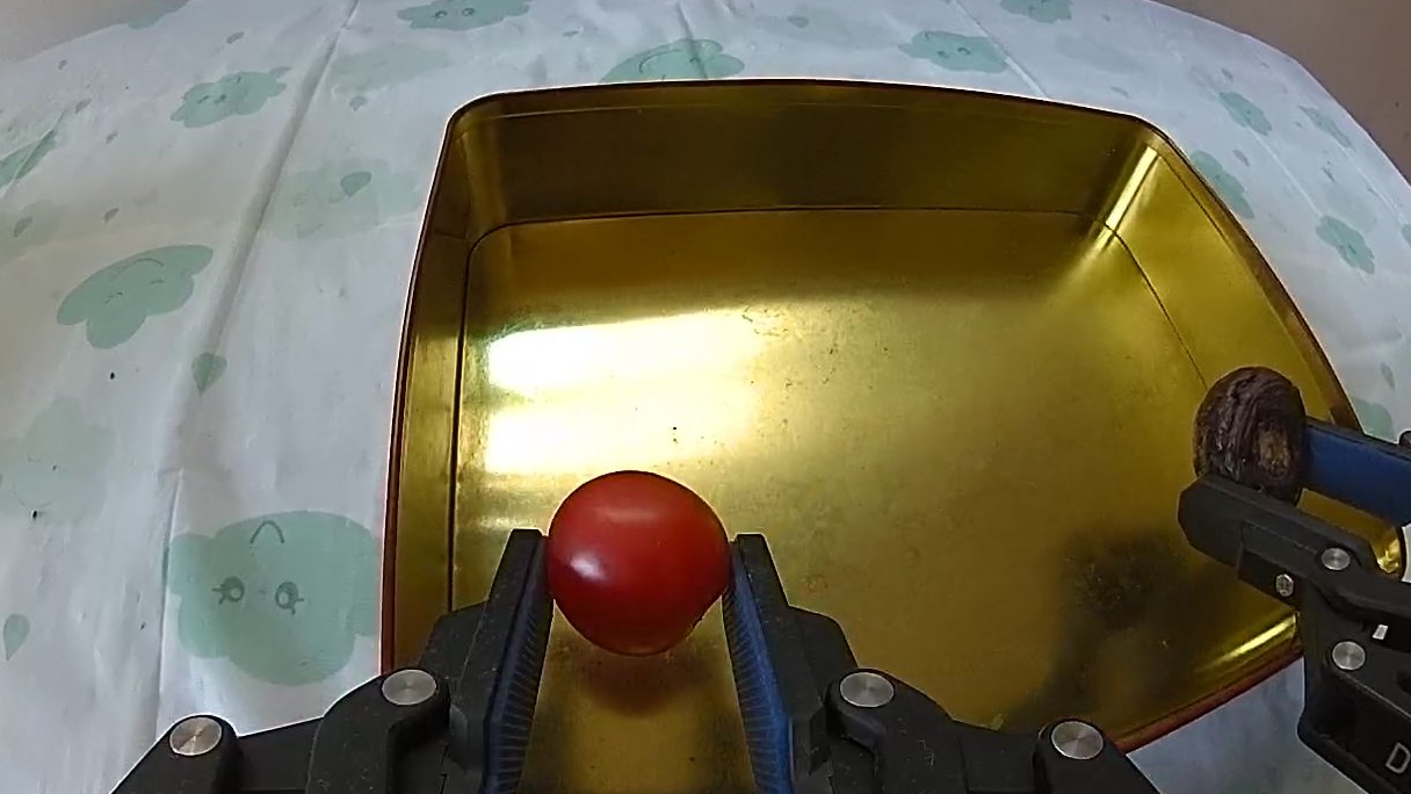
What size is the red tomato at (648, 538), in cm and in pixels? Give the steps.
Real size: about 2.9 cm
Edges: (575, 627), (689, 490)
Apparent size = sqrt((689 - 575)^2 + (627 - 490)^2) = 178 px
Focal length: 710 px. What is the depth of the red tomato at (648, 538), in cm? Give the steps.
Depth = focal length * real size / apparent size = 710 * 2.9 / 178 = 11.6 cm
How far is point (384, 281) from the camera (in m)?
0.207
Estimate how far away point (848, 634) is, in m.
0.146
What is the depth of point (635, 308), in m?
0.200
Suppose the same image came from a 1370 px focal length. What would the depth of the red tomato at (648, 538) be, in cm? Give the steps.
Depth = focal length * real size / apparent size = 1370 * 2.9 / 178 = 22.3 cm
